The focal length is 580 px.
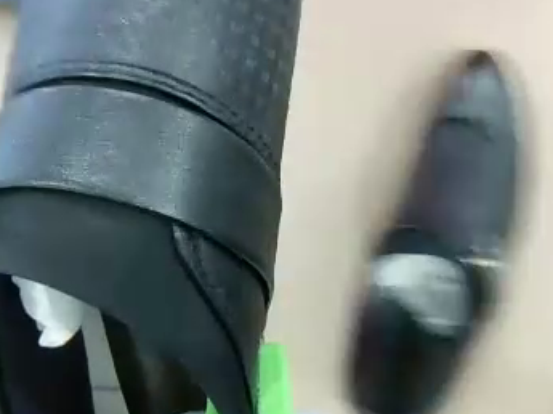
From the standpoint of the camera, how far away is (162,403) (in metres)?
0.130

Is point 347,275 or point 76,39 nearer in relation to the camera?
point 76,39

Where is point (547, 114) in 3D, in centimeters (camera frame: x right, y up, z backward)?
(20.3, 6.9, -40.1)

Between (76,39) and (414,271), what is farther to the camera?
(414,271)

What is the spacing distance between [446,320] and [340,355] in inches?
4.63

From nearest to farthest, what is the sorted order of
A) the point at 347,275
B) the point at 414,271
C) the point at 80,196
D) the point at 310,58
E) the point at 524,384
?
1. the point at 80,196
2. the point at 414,271
3. the point at 524,384
4. the point at 347,275
5. the point at 310,58

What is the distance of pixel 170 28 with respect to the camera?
0.324ft

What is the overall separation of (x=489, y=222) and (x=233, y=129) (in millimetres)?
284

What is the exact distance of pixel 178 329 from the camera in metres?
0.089

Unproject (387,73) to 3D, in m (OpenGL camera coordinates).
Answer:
(0.088, 0.105, -0.447)

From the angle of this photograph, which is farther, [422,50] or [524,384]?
[422,50]

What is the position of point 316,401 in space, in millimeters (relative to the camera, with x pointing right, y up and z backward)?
(31, -145, -420)

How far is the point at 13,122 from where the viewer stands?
0.304 ft

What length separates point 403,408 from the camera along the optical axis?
32.5 cm

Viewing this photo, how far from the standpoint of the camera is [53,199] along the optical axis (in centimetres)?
8.5

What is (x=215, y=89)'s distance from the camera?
3.94 inches

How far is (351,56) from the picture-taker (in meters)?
0.459

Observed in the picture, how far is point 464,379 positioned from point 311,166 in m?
0.198

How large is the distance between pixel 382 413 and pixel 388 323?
55 mm

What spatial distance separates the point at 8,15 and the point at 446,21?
18.84 inches

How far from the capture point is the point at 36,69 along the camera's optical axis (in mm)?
98

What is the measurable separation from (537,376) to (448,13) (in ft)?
0.933

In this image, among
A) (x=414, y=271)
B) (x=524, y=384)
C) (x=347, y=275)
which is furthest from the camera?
(x=347, y=275)
